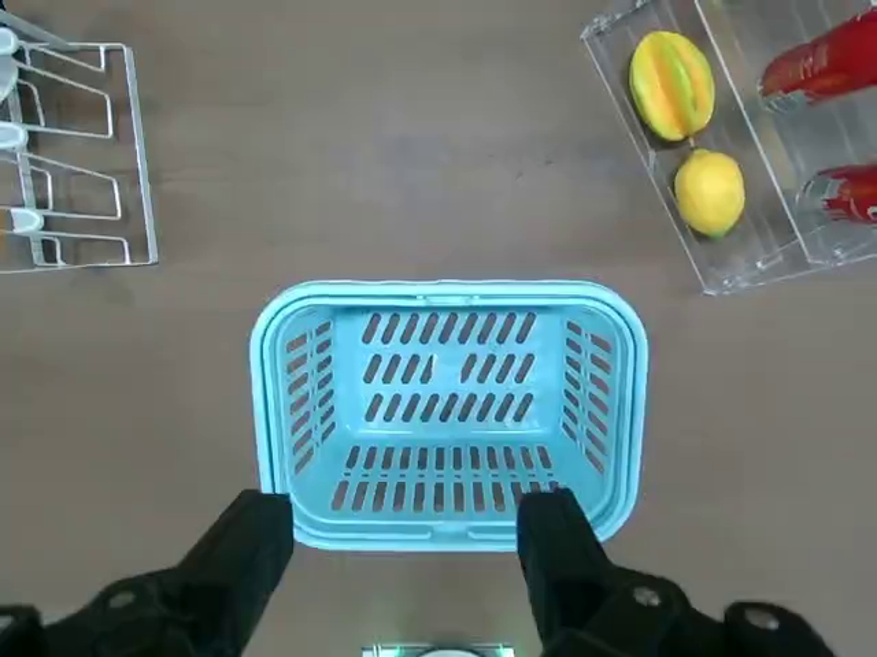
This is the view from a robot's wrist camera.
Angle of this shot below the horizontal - 79°
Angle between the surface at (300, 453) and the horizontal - 87°
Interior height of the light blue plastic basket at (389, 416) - 179 millimetres
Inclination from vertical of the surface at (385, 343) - 89°
